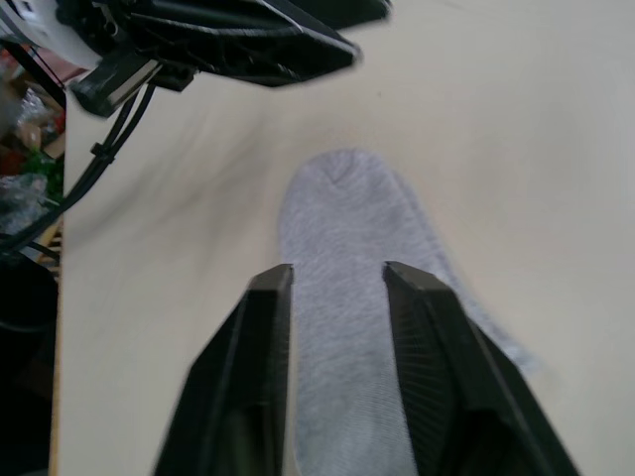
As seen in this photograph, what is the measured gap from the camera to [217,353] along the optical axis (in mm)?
67

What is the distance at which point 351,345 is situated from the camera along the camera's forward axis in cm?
16.3

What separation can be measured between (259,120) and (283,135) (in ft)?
0.12

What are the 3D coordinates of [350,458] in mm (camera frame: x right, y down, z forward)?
(12, 80, 138)

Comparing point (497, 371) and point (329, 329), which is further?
point (329, 329)

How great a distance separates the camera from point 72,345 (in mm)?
228

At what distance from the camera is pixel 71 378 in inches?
8.40

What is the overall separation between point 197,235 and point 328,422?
148mm

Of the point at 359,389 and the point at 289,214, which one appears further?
the point at 289,214

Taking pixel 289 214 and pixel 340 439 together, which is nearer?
pixel 340 439

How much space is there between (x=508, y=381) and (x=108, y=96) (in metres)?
0.15

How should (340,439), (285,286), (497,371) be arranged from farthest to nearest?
1. (340,439)
2. (285,286)
3. (497,371)

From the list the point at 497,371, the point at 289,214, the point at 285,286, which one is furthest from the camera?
the point at 289,214

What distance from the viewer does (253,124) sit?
1.010 ft

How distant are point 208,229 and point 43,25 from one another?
0.437 feet

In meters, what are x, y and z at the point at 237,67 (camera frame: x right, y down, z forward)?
(-0.026, -0.056, 0.128)

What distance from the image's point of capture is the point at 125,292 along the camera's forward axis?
242mm

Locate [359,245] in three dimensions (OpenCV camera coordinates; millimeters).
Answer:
(21, 5, 196)

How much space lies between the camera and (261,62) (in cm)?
12.0

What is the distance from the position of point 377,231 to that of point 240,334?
13.7 cm

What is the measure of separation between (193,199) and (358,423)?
19.2cm

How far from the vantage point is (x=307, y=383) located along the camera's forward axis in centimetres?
16.0

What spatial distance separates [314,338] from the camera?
0.17 meters
